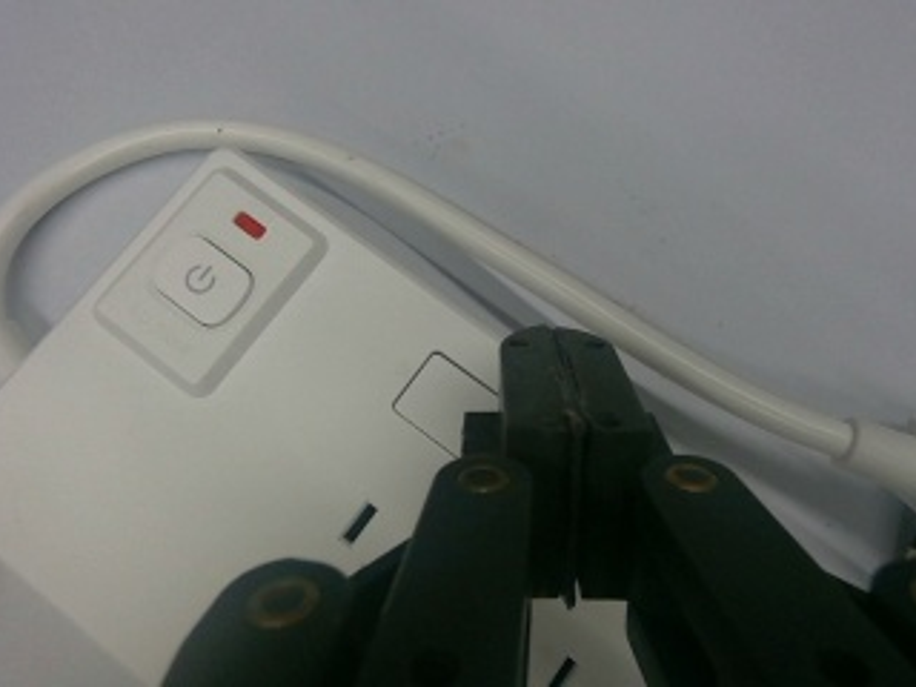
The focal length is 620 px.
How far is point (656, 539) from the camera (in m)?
0.067
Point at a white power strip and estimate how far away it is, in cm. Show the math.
Pixel: (241, 393)
Opposite edges: (66, 614), (385, 258)
Size in the image = sqrt((385 - 66)**2 + (614 - 258)**2) = 478 px
True size ~ 8.3 cm
Depth = focal length * true size / size in the image = 620 * 8.3 / 478 = 10.8 cm
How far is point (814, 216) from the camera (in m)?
0.146
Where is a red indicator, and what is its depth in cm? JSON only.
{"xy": [241, 221], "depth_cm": 11.7}
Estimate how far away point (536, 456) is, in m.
0.077
